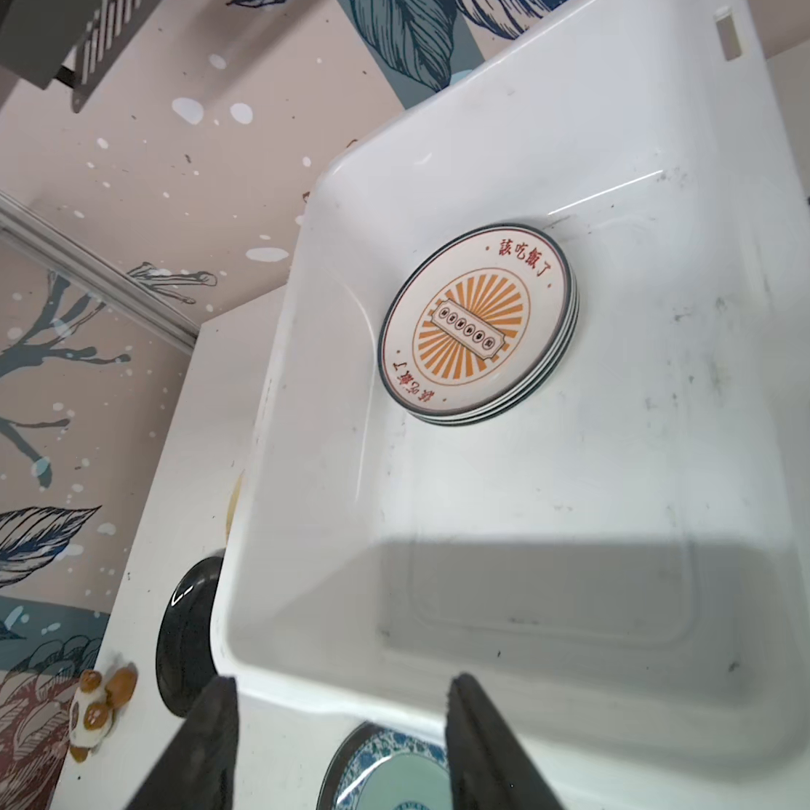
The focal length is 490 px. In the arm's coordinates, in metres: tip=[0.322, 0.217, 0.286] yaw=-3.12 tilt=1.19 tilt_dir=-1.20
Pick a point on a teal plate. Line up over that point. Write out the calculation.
Teal plate: at (393, 806)
Where the gripper would land: (571, 728)
Gap right in the picture ≈ -0.179 m
Gap up in the picture ≈ -0.030 m
Picture right, in the arm's axes = (cos(yaw), sin(yaw)) = (cos(-3.12), sin(-3.12)) = (-1.000, -0.022)
Picture up, in the arm's axes = (-sin(yaw), cos(yaw)) = (0.022, -1.000)
Move = gap right × picture right + gap up × picture up = -0.179 × (-1.000, -0.022) + (-0.030) × (0.022, -1.000) = (0.178, 0.034) m
Goal = tip + move = (0.322, 0.217) + (0.178, 0.034) = (0.500, 0.251) m
Distance to move = √(0.178² + 0.034²) = 0.181 m
Lined up already (within 0.02 m)? 0.181 ≥ 0.02, so no
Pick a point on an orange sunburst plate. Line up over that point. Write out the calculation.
Orange sunburst plate: at (477, 326)
Where the gripper would land: (571, 728)
Gap right in the picture ≈ -0.041 m
Gap up in the picture ≈ 0.292 m
Picture right, in the arm's axes = (cos(yaw), sin(yaw)) = (cos(-3.12), sin(-3.12)) = (-1.000, -0.022)
Picture up, in the arm's axes = (-sin(yaw), cos(yaw)) = (0.022, -1.000)
Move = gap right × picture right + gap up × picture up = -0.041 × (-1.000, -0.022) + 0.292 × (0.022, -1.000) = (0.047, -0.291) m
Goal = tip + move = (0.322, 0.217) + (0.047, -0.291) = (0.369, -0.074) m
Distance to move = √(0.047² + (-0.291)²) = 0.295 m
Lined up already (within 0.02 m)? 0.295 ≥ 0.02, so no
